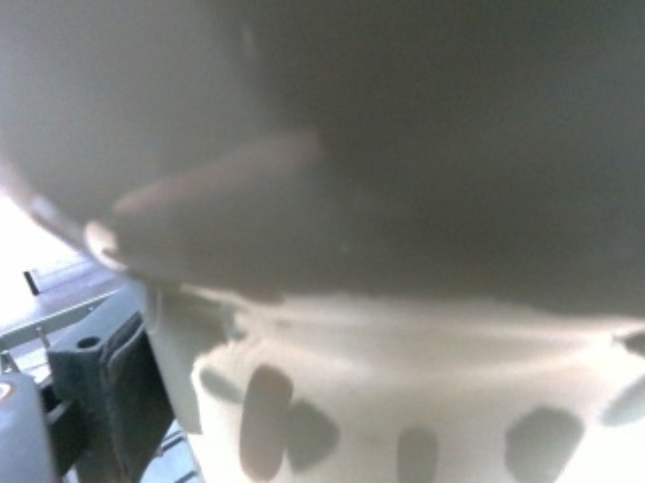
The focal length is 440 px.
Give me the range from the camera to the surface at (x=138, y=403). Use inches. Approximately 2.9 inches
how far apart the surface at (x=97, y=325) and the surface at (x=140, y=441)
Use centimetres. Approximately 2.1 centimetres
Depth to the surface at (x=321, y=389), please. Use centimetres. Approximately 6.2 centimetres
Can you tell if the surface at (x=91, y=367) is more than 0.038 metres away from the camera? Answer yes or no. Yes
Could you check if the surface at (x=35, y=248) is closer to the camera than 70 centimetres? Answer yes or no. No
